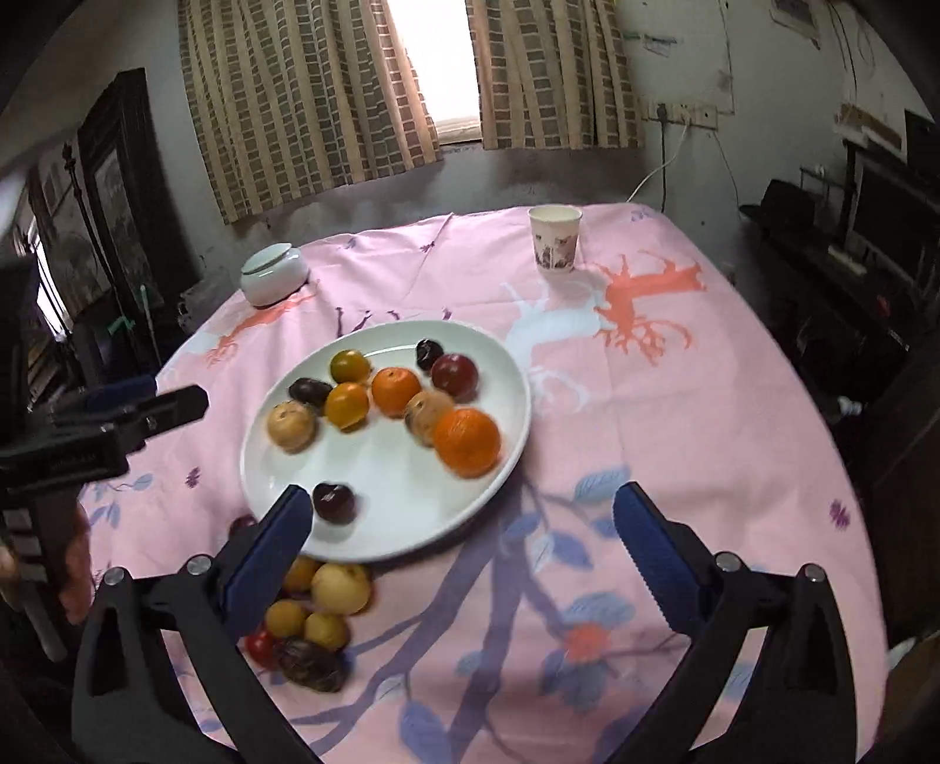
Give me the width of the orange seen at (465, 434), please.
(A) 1.0 in (B) 1.9 in (C) 3.6 in
Answer: (B)
Could you work out the distance between the white plate seen at (409, 499) and the orange seen at (465, 434)?
(A) 2.6 in (B) 1.2 in
Answer: (A)
